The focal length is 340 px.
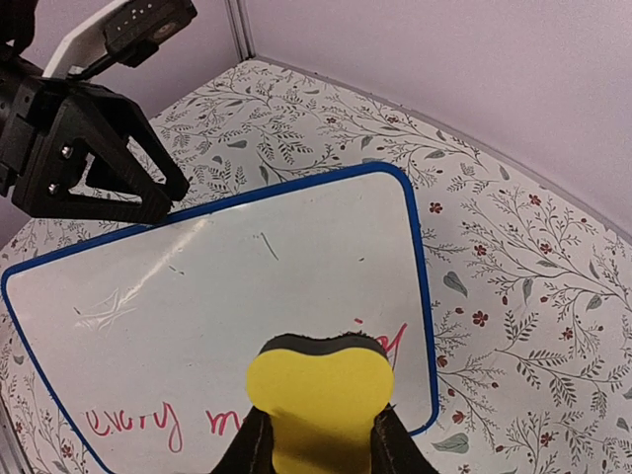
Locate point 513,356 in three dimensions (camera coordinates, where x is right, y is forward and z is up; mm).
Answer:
(190, 275, -118)

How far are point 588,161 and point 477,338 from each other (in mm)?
287

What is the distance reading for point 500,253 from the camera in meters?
0.341

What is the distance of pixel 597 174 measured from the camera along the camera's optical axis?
336 millimetres

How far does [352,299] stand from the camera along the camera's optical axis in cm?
19.8

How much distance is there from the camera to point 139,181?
0.151 meters

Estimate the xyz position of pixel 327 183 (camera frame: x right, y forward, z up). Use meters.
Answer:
(0.005, 0.181, 0.028)

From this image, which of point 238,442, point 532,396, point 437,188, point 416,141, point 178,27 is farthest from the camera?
point 416,141

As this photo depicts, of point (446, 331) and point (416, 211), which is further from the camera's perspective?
point (446, 331)

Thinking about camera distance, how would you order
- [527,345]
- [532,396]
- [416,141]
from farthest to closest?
[416,141] → [527,345] → [532,396]

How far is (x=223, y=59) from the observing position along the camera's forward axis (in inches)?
25.83

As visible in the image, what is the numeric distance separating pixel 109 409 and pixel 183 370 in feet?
0.268

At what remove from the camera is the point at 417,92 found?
481 millimetres

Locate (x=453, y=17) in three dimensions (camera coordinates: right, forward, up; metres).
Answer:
(0.177, 0.350, 0.283)

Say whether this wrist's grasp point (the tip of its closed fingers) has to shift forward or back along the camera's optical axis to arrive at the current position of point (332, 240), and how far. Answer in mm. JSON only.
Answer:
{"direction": "forward", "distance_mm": 95}

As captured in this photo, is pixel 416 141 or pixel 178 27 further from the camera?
pixel 416 141

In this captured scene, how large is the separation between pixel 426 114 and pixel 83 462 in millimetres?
654

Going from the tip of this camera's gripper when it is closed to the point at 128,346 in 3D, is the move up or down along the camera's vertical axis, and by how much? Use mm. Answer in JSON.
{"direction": "down", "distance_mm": 20}

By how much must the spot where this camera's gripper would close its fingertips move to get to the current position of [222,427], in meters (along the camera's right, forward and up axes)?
(-0.070, 0.116, -0.085)

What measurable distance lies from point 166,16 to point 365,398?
198mm

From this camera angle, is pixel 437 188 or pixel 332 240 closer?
pixel 332 240

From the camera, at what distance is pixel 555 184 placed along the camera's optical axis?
0.398 meters

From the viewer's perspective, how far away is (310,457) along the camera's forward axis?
8.2cm

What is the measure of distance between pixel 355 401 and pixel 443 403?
235 millimetres

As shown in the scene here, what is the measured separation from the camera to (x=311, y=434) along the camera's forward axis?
8.0 centimetres

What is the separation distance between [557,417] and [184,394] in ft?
1.079

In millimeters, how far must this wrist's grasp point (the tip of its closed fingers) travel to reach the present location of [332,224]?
110
